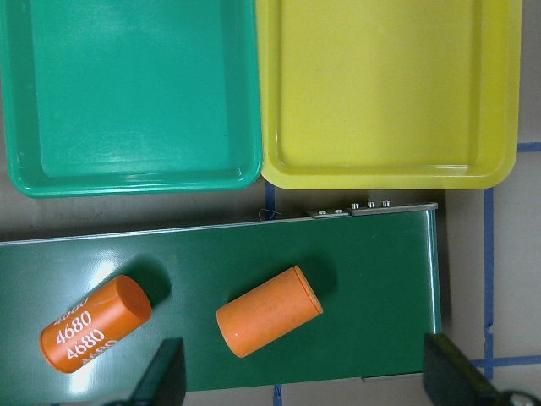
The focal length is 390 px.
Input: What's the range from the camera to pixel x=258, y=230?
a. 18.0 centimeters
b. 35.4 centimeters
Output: b
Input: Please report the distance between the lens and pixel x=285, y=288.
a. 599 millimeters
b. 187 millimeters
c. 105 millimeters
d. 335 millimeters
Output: d
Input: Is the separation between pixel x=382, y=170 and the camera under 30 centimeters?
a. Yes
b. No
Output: b
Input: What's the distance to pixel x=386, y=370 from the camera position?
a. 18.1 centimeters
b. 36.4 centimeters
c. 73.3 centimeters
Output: b
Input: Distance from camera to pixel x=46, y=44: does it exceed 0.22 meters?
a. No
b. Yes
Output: b
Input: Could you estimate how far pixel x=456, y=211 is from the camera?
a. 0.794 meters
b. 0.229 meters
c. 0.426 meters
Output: c
